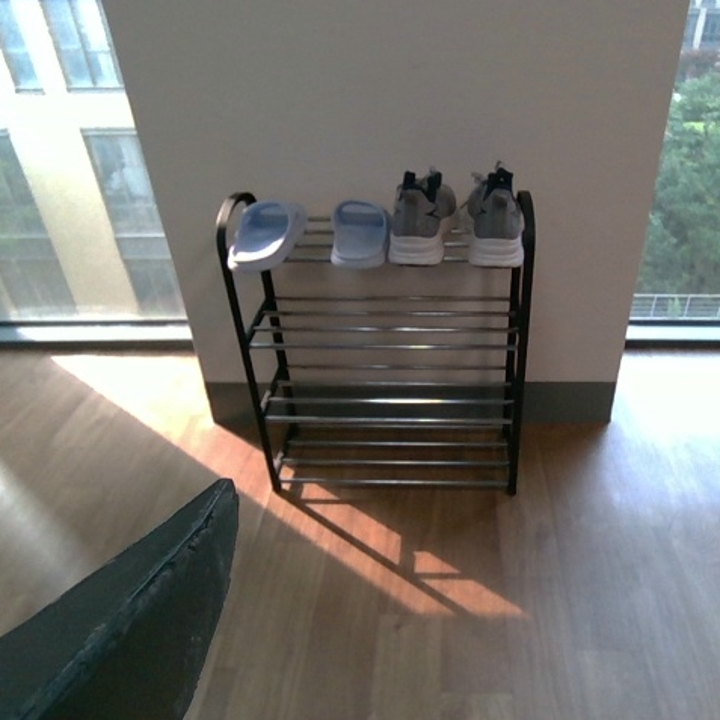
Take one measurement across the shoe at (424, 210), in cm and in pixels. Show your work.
Real size ≈ 14.1 cm
Endpoints: (418, 264), (429, 173)
Size in pixels = √((429 - 418)² + (264 - 173)²) = 92 px
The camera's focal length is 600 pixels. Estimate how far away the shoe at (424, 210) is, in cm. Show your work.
Distance from the camera = focal length × real size / size in pixels = 600 × 14.1 / 92 = 92.0 cm
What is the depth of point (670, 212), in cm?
154.2
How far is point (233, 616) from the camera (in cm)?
94.3
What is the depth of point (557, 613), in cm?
94.2
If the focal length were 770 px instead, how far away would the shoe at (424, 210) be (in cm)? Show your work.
Distance from the camera = focal length × real size / size in pixels = 770 × 14.1 / 92 = 118.0 cm
